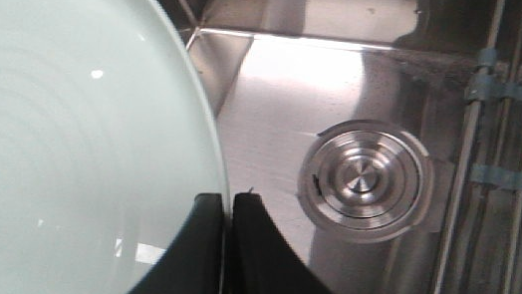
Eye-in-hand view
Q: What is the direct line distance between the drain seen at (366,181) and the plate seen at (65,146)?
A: A straight line from the drain seen at (366,181) to the plate seen at (65,146) would be 39.9 cm long.
